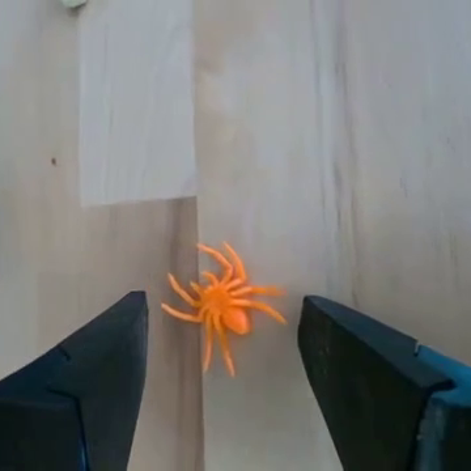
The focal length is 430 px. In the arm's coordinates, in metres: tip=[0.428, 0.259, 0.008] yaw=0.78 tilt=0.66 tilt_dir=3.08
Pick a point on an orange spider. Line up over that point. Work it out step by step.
Orange spider: pixel (221, 304)
Where the gripper would land: (244, 307)
Gap right in the picture ~ -0.007 m
Gap up in the picture ~ 0.001 m
Picture right, in the arm's axes = (cos(yaw), sin(yaw)) = (cos(0.78), sin(0.78)) = (0.711, 0.703)
Picture up, in the arm's axes = (-sin(yaw), cos(yaw)) = (-0.703, 0.711)
Move = gap right * picture right + gap up * picture up = -0.007 * (0.711, 0.703) + 0.001 * (-0.703, 0.711) = (-0.006, -0.004) m
New position = tip + move = (0.428, 0.259) + (-0.006, -0.004) = (0.422, 0.255) m
Length of the move = sqrt((-0.006)**2 + (-0.004)**2) = 0.007 m
Lined up to begin with (within 0.02 m)? 0.007 < 0.02, so yes
